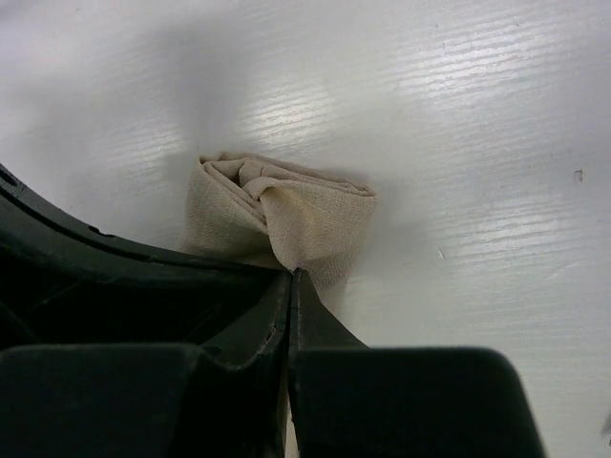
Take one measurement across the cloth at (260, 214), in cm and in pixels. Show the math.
Real size ≈ 7.7 cm
Edges: (188, 193), (361, 244)
Apparent size = √((361 − 188)² + (244 − 193)²) = 180 px
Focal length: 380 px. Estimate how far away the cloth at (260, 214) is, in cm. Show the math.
Depth = focal length × real size ÷ apparent size = 380 × 7.7 ÷ 180 = 16.3 cm
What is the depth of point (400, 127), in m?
0.161
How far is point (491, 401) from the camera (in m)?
0.031
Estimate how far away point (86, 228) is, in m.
0.128
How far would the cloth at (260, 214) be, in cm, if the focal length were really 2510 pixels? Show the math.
Depth = focal length × real size ÷ apparent size = 2510 × 7.7 ÷ 180 = 107.4 cm
